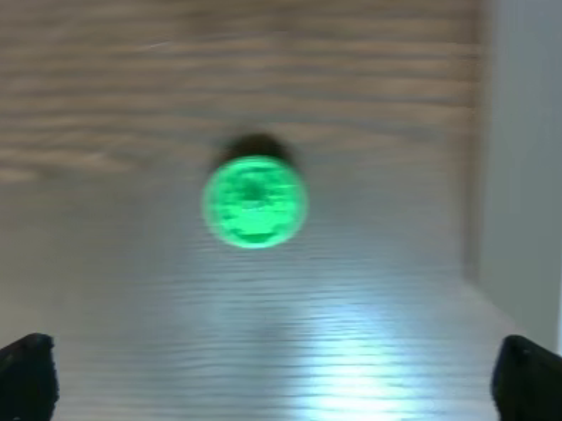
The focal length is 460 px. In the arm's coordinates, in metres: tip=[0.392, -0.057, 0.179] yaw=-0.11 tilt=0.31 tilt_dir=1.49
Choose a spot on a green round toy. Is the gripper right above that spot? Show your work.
Green round toy: at (256, 202)
Where the gripper would land: (270, 216)
Offset right in the image ≈ -0.007 m
Offset up in the image ≈ 0.007 m
Image right, in the arm's axes = (cos(yaw), sin(yaw)) = (cos(-0.11), sin(-0.11)) = (0.994, -0.110)
Image up, in the arm's axes = (-sin(yaw), cos(yaw)) = (0.110, 0.994)
Move = offset right × image right + offset up × image up = -0.007 × (0.994, -0.110) + 0.007 × (0.110, 0.994) = (-0.006, 0.008) m
Goal = tip + move = (0.392, -0.057) + (-0.006, 0.008) = (0.386, -0.049) m
Length of the move = √((-0.006)² + 0.008²) = 0.010 m
Lined up (within 0.02 m)? 0.010 < 0.02, so yes
